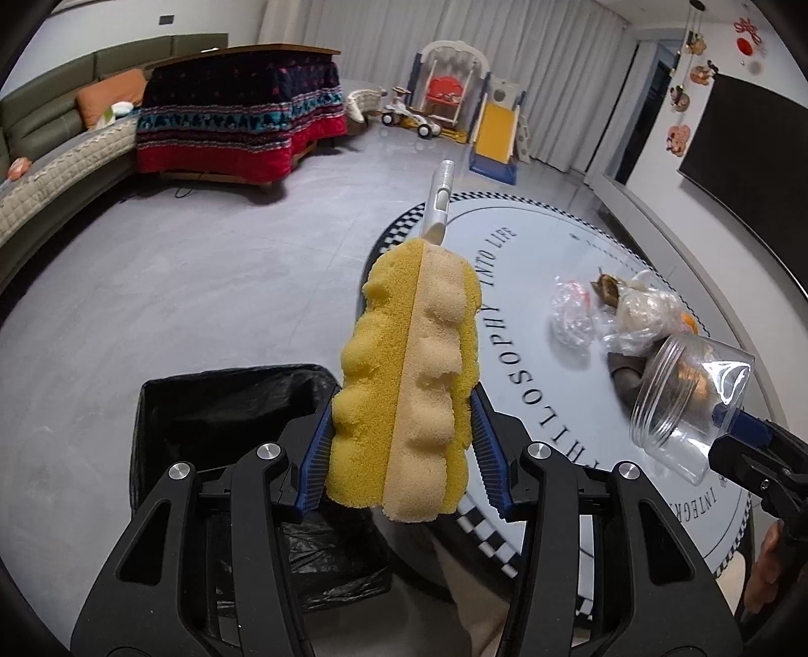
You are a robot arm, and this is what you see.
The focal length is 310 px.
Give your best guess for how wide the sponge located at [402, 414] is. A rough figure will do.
0.05m
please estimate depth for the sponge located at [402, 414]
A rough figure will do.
0.09m
